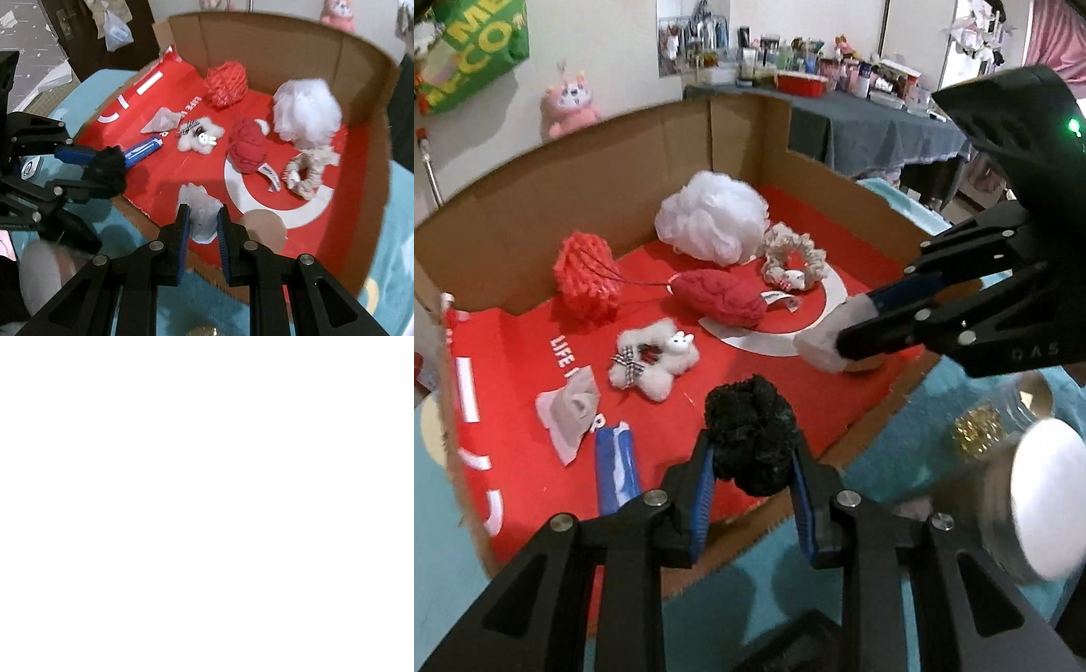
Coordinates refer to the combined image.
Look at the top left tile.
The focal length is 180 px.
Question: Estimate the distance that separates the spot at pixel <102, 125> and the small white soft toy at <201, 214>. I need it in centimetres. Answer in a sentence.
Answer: The spot at pixel <102, 125> and the small white soft toy at <201, 214> sit about 22.7 cm from each other.

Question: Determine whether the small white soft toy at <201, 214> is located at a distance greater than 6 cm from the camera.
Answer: yes

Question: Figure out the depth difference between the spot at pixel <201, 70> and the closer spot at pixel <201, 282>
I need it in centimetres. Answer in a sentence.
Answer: The distance from the camera to the spot at pixel <201, 70> exceeds that to the spot at pixel <201, 282> by 15.2 cm.

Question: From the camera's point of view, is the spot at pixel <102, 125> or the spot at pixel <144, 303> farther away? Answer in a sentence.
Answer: Between the spot at pixel <144, 303> and the spot at pixel <102, 125>, the more distant from the lens is the spot at pixel <102, 125>.

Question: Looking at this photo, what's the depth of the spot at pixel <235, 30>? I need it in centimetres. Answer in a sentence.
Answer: The camera is separated from the spot at pixel <235, 30> by 20.9 cm.

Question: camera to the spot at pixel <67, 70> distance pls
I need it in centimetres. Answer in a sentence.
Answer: The spot at pixel <67, 70> is at a depth of 80.4 cm.

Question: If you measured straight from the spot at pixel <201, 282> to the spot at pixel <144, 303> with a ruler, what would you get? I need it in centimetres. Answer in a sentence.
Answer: The 3D distance between the spot at pixel <201, 282> and the spot at pixel <144, 303> comes to 13.5 cm.

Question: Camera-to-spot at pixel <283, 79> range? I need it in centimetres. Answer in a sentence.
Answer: The range from the camera to the spot at pixel <283, 79> is 23.3 cm.

